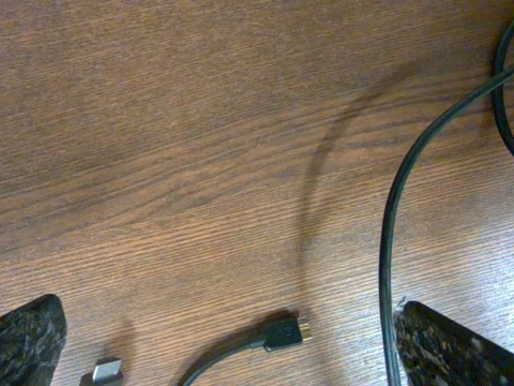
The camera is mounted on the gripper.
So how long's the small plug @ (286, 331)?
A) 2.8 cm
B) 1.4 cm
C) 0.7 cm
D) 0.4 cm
A

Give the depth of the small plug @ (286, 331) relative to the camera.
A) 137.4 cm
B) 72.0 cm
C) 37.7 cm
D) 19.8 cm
D

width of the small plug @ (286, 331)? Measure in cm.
1.6 cm.

